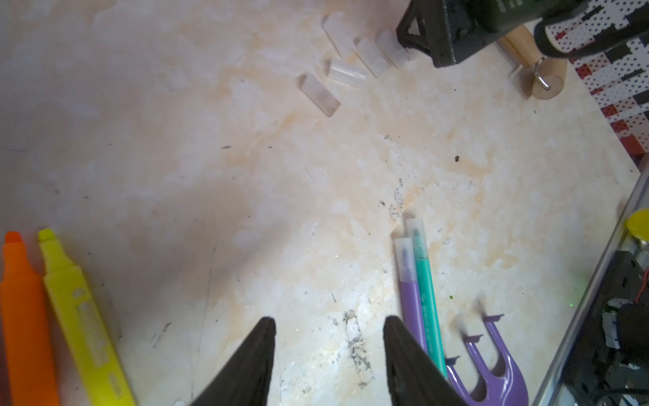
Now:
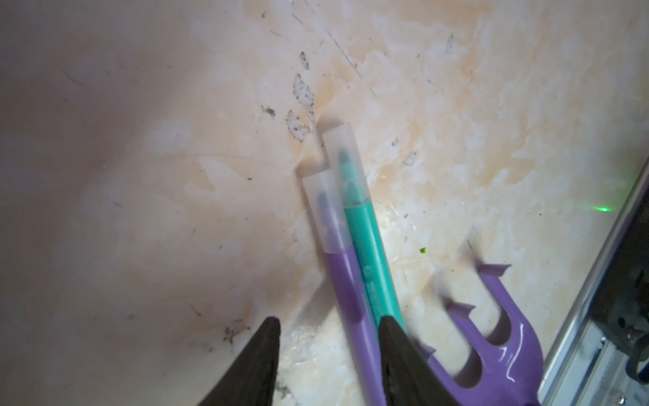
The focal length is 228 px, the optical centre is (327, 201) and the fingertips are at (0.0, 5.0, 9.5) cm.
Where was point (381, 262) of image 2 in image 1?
[432, 294]
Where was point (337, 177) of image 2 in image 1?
[413, 242]
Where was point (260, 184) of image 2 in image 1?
[373, 237]
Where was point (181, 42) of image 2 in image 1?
[352, 167]
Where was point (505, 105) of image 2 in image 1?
[499, 222]
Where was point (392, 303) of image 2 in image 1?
[436, 324]
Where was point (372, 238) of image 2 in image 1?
[428, 278]
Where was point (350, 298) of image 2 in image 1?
[413, 311]
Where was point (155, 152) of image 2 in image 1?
[333, 212]
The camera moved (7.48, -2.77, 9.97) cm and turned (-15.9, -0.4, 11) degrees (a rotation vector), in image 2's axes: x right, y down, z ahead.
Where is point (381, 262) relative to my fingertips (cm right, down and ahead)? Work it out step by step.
Same point in image 1: (432, 294)
Lens distortion: small
Without the rotation = (432, 294) rotated by (15.9, 0.4, -11) degrees = (437, 207)
Parallax in x = 437 - 381 = 56 px
Pixels from centre = 437 - 327 = 110 px
Depth = (focal length * move right - pixels from centre * move ahead) / parallax = (228 * 7.48 - 110 * 9.97) / 56 = (1705.44 - 1096.7) / 56 = 608.74 / 56 = 10.9 cm
Right of the camera = (x - centre x) * depth / focal length = (381 - 327) * 10.9 / 228 = 2.6 cm
Down from the camera = (y - centre y) * depth / focal length = (262 - 201) * 10.9 / 228 = 2.9 cm
From the fingertips = (right, down, depth) - fingertips = (2.6, 2.9, 10.9) - (0.0, 5.0, 9.5) = (2.6, -2.1, 1.4) cm
Between the fingers? no
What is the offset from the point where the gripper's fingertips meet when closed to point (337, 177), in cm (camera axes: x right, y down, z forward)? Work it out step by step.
Same point in image 1: (413, 242)
Lens distortion: small
Without the rotation = (413, 242) rotated by (15.9, 0.4, -11) degrees = (415, 161)
Parallax in x = 415 - 337 = 78 px
Pixels from centre = 415 - 327 = 88 px
Depth = (focal length * move right - pixels from centre * move ahead) / parallax = (228 * 7.48 - 88 * 9.97) / 78 = (1705.44 - 877.36) / 78 = 828.08 / 78 = 10.6 cm
Right of the camera = (x - centre x) * depth / focal length = (337 - 327) * 10.6 / 228 = 0.5 cm
Down from the camera = (y - centre y) * depth / focal length = (177 - 201) * 10.6 / 228 = -1.1 cm
From the fingertips = (right, down, depth) - fingertips = (0.5, -1.1, 10.6) - (0.0, 5.0, 9.5) = (0.5, -6.1, 1.1) cm
Between the fingers? no
